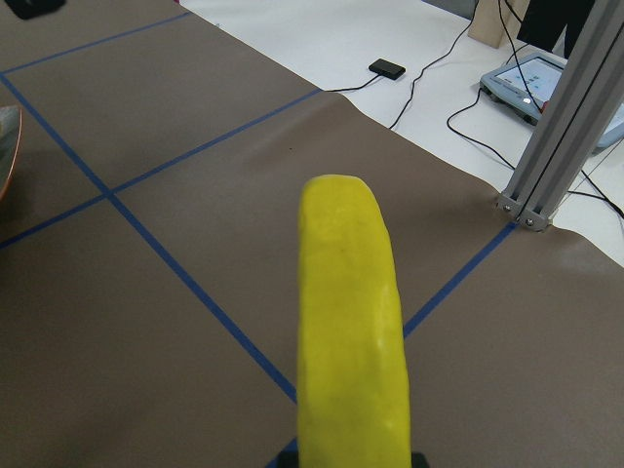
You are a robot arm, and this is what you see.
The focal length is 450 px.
The camera's distance to the surface at (261, 27) comes out to 123.7 cm.
Along the camera's viewing axis, the surface at (18, 252) is 52.1 cm out.
The surface at (128, 144) appears at a camera distance of 67.6 cm.
